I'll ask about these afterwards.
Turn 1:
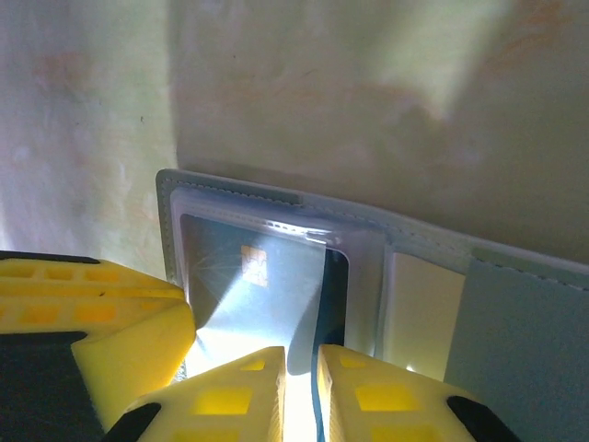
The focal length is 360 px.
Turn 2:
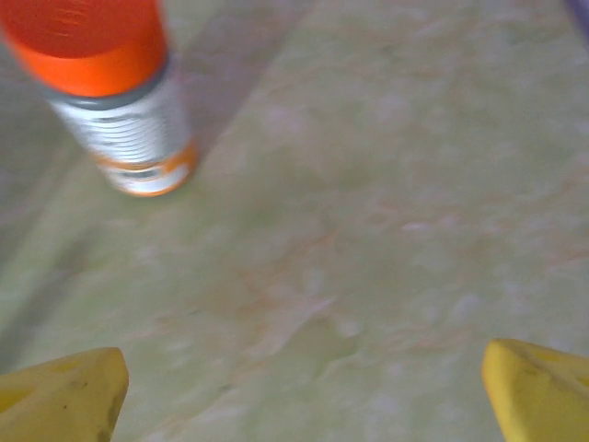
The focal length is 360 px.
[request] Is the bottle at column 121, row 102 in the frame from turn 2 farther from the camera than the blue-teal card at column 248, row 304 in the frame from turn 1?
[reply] Yes
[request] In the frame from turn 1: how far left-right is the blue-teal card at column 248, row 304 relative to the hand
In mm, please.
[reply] Left: 16 mm
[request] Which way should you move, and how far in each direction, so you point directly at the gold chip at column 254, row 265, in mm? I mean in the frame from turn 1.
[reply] Left: 14 mm and up: 20 mm
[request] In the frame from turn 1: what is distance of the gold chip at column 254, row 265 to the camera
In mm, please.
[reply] 99 mm
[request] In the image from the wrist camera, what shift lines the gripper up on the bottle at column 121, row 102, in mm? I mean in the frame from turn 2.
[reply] Left: 67 mm and up: 57 mm
